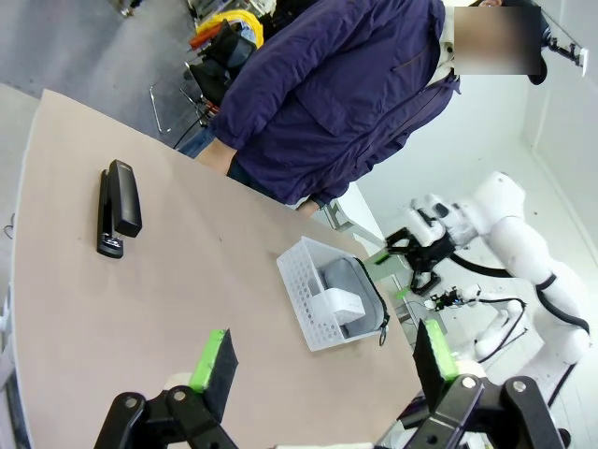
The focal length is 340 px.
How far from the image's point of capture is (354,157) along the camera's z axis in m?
0.827

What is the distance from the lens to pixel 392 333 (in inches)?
41.98

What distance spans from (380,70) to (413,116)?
0.616 ft

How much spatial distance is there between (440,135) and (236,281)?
9.906 ft

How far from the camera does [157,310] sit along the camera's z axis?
1.180ft

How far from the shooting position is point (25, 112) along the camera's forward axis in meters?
0.996

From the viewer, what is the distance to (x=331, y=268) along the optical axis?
80.0cm

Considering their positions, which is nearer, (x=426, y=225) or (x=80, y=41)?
(x=426, y=225)

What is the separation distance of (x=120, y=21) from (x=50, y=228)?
2624 mm

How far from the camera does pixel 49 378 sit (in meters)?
0.210

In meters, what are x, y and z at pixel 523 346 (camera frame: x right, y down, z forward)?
(2.205, 1.053, 2.813)

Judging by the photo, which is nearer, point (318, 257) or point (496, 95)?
point (318, 257)

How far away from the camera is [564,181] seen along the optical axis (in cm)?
283.3

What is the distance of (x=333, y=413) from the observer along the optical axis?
54.0 centimetres

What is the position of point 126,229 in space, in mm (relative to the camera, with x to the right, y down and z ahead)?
(-189, -13, 322)

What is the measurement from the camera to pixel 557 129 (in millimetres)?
2468

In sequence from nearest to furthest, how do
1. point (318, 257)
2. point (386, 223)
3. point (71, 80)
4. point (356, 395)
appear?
point (356, 395) < point (318, 257) < point (71, 80) < point (386, 223)

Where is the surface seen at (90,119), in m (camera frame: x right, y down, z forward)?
(-0.312, -0.178, 0.397)

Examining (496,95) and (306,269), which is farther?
(496,95)

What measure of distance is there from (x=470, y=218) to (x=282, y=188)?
449 millimetres

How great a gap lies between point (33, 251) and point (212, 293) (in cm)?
25.4

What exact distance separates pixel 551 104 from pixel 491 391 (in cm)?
337.4

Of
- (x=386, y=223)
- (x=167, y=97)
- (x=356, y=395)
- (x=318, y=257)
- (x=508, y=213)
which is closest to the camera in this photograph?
(x=508, y=213)
